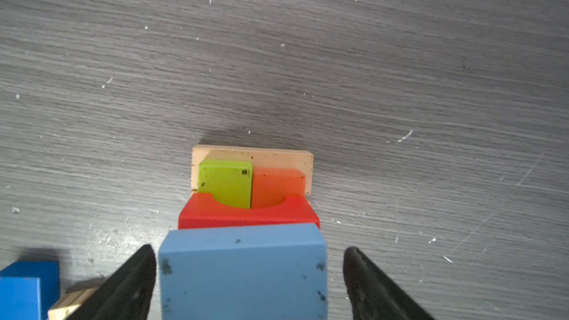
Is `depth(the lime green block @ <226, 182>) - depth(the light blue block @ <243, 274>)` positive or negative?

positive

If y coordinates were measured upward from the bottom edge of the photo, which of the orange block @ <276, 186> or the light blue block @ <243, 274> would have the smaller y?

the light blue block

